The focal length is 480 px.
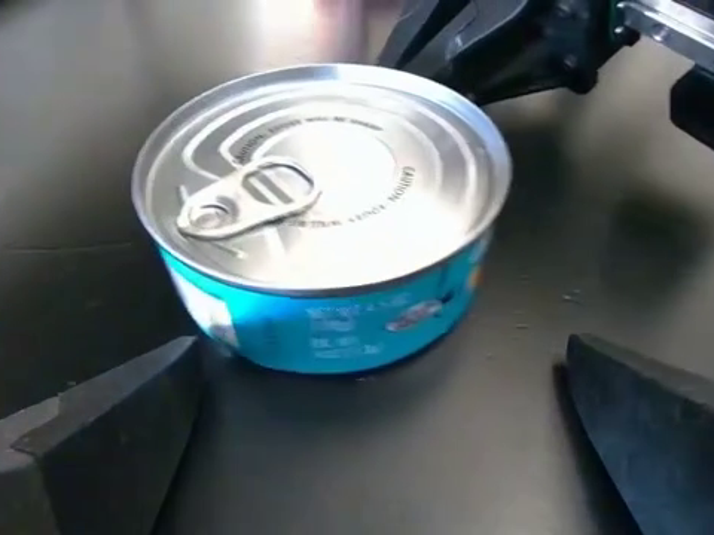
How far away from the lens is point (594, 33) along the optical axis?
14.7 cm

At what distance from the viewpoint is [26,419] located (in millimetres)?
65

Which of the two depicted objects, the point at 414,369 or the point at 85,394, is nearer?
the point at 85,394

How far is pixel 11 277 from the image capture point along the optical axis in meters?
0.132

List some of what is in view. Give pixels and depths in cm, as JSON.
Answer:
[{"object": "can", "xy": [323, 223], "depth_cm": 9.7}]

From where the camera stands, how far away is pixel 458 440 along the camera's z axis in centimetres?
10.3

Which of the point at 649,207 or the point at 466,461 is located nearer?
the point at 466,461

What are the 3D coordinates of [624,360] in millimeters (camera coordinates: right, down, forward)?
(50, 17, 91)

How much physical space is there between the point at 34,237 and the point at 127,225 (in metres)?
0.028

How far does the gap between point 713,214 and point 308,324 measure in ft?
0.415

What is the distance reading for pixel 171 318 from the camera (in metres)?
0.123

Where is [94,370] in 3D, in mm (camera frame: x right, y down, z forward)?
(-63, 25, 113)

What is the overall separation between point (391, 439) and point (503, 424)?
2.5 centimetres

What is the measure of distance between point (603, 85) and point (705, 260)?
0.087 m

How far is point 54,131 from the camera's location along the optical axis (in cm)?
17.6

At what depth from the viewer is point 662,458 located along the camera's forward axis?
0.261ft

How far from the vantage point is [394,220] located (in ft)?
0.320

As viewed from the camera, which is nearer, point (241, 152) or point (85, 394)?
point (85, 394)
